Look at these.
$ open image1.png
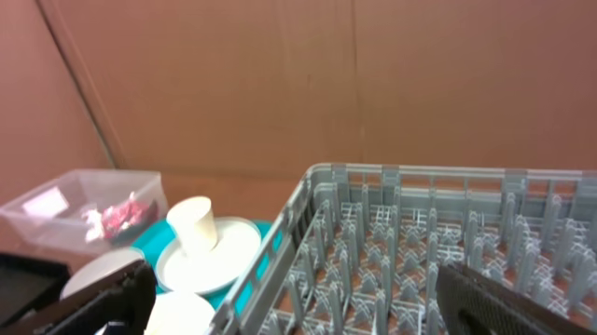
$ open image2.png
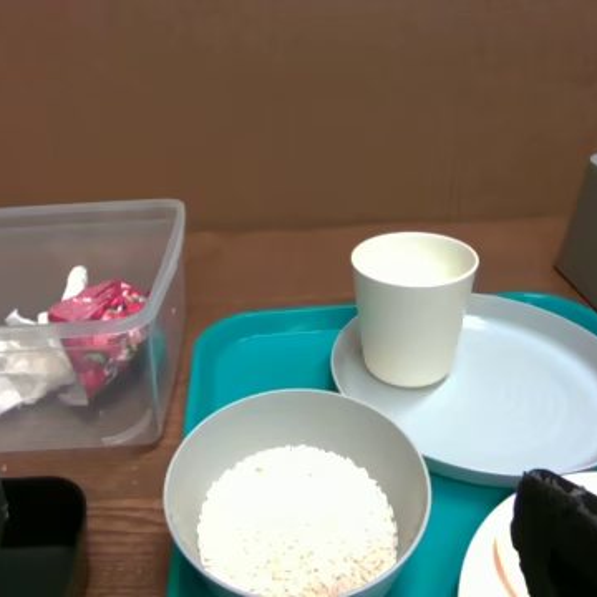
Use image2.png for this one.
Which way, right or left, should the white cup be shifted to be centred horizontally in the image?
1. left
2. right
1
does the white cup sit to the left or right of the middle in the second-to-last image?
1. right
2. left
2
